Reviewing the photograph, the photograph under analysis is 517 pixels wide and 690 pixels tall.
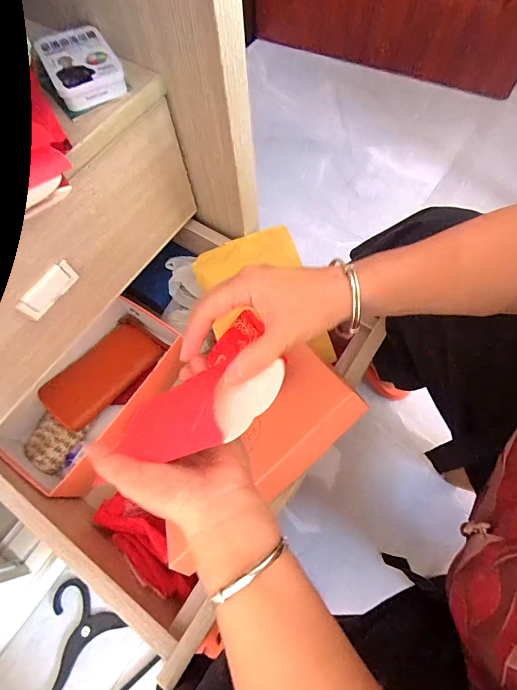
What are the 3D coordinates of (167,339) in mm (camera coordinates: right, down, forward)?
(-167, -10, 654)

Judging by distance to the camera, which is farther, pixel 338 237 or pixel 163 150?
pixel 338 237

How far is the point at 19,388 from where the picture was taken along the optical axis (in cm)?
45.0

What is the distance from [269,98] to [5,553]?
120.5 centimetres

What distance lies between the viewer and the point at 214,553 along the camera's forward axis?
0.746 ft

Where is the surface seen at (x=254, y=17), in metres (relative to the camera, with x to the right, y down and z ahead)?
(-0.013, -1.111, 1.206)

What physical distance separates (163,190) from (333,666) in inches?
19.93

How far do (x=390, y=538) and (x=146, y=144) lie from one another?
28.29 inches

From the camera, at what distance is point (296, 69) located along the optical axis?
1.102 m

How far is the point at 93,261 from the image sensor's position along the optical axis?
17.62 inches

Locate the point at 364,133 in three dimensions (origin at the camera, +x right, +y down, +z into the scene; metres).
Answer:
(0.304, -0.610, 1.022)

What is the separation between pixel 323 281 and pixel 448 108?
1190 mm

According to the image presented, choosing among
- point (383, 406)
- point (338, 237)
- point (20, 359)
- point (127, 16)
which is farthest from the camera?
point (338, 237)

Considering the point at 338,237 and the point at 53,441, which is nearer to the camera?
the point at 53,441

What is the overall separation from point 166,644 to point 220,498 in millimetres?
251

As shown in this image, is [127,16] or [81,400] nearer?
[127,16]

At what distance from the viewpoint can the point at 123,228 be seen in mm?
458

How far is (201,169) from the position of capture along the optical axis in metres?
0.486

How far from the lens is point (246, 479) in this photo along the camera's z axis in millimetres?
259

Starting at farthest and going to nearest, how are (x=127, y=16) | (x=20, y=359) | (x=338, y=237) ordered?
(x=338, y=237), (x=20, y=359), (x=127, y=16)

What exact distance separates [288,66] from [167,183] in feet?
3.014

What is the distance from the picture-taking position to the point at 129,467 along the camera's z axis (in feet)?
0.864

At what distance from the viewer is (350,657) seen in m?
0.216
